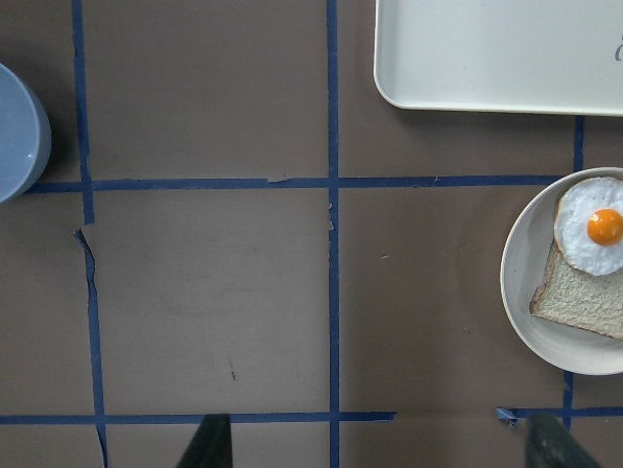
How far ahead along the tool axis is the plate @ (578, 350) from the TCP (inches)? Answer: 12.3 inches ahead.
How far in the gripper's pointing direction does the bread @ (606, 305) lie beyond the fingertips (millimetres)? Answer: 307 millimetres forward.
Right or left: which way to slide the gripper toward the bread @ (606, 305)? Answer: That's right.
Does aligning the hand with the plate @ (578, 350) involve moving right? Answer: yes
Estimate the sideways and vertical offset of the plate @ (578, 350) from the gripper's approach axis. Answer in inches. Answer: It's 8.8 inches right and 2.9 inches down.
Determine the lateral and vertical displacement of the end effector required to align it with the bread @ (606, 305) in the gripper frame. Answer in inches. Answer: Go 9.7 inches right and 1.1 inches down.
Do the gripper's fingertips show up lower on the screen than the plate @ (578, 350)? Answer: Yes.
